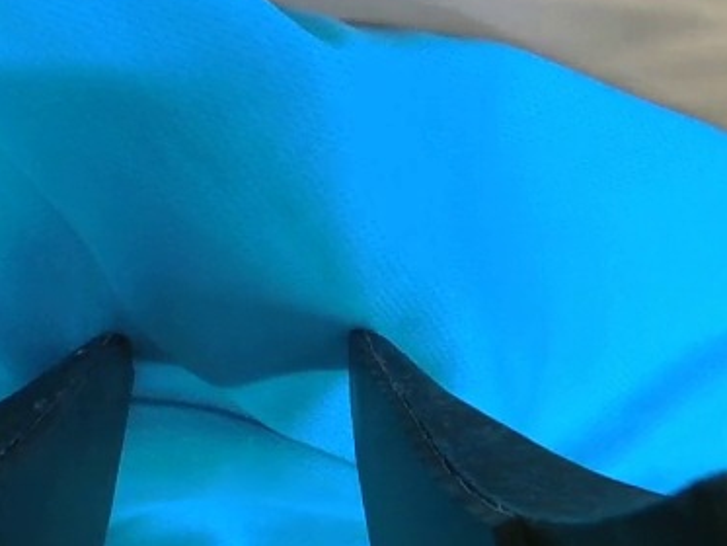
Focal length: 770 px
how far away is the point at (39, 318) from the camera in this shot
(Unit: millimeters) Roughly 130 millimeters from the viewpoint.
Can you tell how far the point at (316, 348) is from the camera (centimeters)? I'd say 15.3 centimeters.
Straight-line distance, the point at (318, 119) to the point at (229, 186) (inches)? They're about 0.8 inches apart.
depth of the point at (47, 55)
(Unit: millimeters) Approximately 112 millimeters.
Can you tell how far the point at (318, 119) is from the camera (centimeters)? About 13.0 centimeters from the camera.
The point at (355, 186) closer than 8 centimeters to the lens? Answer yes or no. No.
